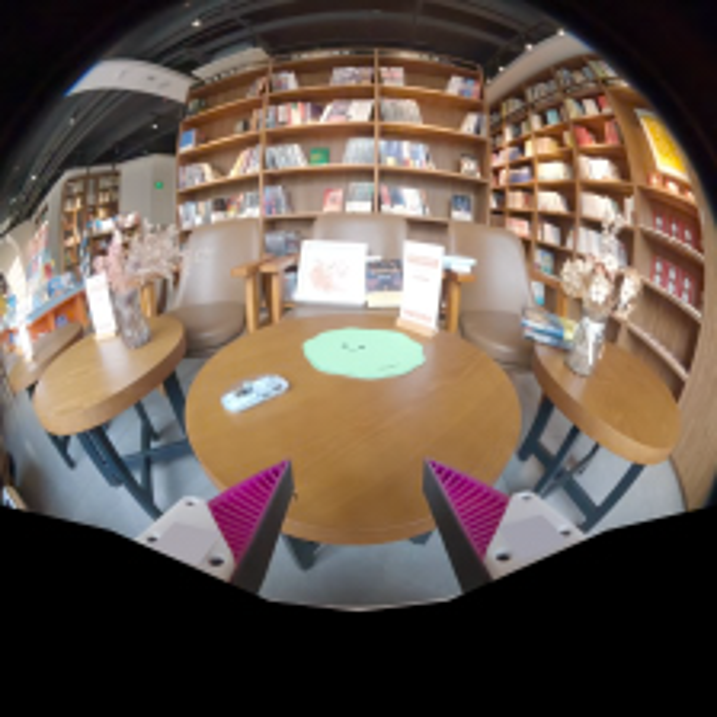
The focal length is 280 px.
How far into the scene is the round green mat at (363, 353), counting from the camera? The depth is 0.58m.
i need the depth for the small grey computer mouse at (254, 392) I'd estimate 0.42m.
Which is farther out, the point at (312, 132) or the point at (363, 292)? The point at (312, 132).
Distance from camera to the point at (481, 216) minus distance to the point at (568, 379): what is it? 1.44m more distance.
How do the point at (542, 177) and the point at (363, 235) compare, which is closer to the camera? The point at (363, 235) is in front.
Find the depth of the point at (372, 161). It's about 1.70m away.
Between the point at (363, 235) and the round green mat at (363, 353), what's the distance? Around 0.85m, point to point.
